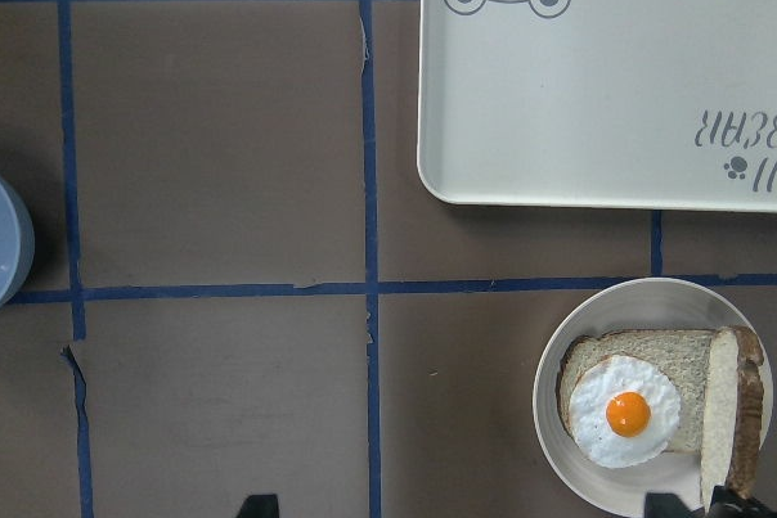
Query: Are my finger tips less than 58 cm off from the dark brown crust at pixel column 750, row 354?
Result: yes
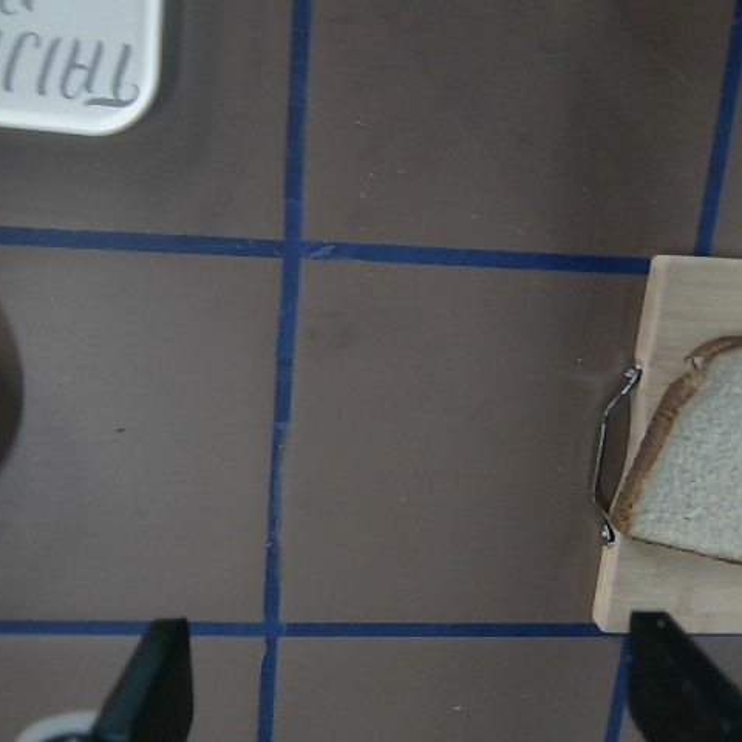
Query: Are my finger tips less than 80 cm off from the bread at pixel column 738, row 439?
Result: yes
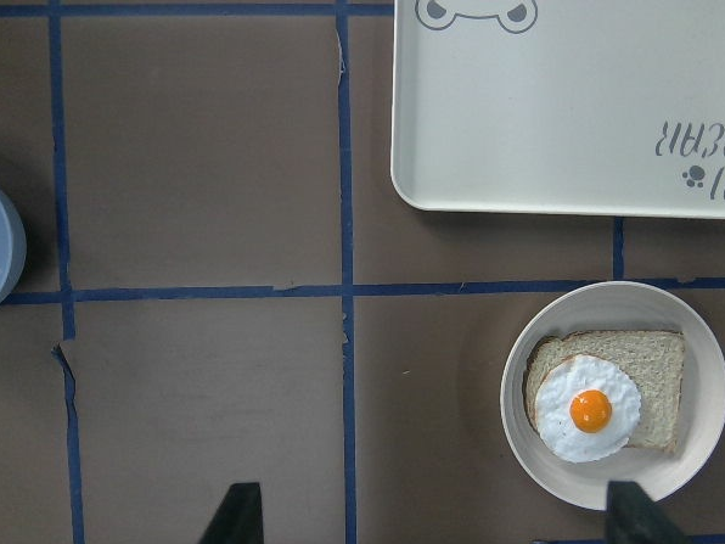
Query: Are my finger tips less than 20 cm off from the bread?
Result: no
